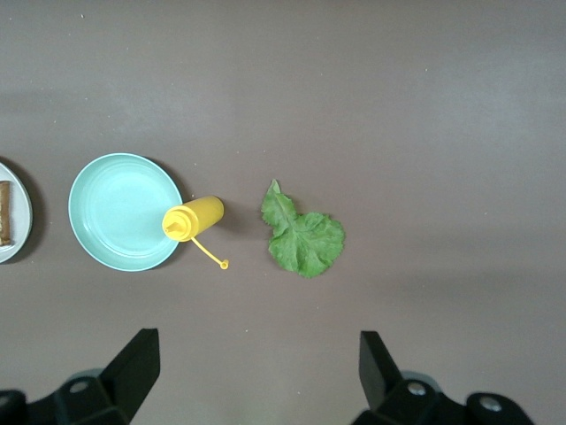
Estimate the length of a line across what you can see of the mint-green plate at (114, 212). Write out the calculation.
Real size ≈ 19.6 cm
Edge pixels: (119, 269), (129, 154)
Size in pixels = √((129 - 119)² + (269 - 154)²) = 115 px
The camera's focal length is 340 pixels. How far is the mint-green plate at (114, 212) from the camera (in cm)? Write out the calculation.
Depth = focal length · real size / size in pixels = 340 · 19.6 / 115 = 57.9 cm
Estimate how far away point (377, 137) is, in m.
0.538
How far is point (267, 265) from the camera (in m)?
0.587
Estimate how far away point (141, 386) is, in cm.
13.3
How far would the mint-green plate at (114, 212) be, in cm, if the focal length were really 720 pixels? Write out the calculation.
Depth = focal length · real size / size in pixels = 720 · 19.6 / 115 = 122.7 cm
